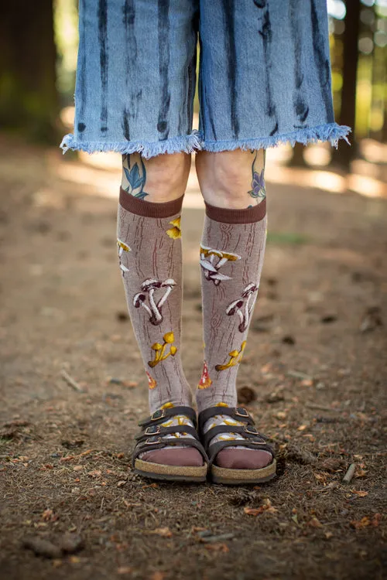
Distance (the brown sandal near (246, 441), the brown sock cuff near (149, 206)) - 0.4 m.
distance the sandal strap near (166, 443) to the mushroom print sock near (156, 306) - 0.2 m.
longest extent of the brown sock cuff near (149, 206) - 0.1 m.
